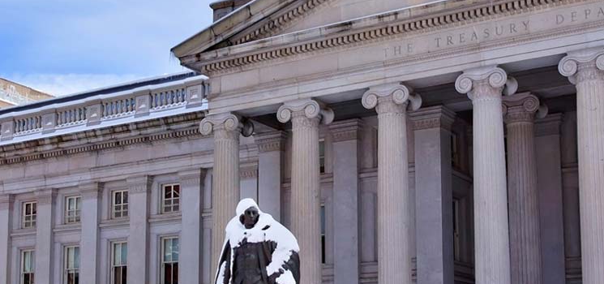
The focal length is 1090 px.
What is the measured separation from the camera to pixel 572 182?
3451 cm

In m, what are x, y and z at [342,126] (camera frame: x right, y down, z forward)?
(1.36, -0.50, 36.77)

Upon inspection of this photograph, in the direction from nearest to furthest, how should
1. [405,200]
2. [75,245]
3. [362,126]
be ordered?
[405,200]
[362,126]
[75,245]

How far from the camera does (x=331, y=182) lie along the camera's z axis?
3745cm

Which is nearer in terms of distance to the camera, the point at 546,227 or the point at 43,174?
the point at 546,227

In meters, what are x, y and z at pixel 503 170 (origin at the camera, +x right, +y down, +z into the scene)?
(5.46, 0.78, 29.67)

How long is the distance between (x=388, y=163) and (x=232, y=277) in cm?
1505

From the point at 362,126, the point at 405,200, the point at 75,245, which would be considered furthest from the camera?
the point at 75,245

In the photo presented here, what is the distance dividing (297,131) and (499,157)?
6.71m

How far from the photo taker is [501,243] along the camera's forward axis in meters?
29.0

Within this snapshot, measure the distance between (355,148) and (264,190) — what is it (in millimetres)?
3484

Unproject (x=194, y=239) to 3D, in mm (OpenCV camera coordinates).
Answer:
(-4076, 3693, 41187)

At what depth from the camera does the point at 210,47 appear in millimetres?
34687

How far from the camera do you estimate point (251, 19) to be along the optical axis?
34.0 m

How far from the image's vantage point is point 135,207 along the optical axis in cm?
4319

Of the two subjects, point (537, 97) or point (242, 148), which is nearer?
point (537, 97)

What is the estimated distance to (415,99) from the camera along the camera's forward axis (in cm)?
3211

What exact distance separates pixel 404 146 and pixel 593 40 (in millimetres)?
6138

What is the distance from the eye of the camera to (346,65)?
32.7m

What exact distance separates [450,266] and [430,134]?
13.9 ft

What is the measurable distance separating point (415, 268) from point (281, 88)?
278 inches

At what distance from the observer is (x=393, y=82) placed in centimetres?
3171

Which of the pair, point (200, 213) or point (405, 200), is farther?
point (200, 213)
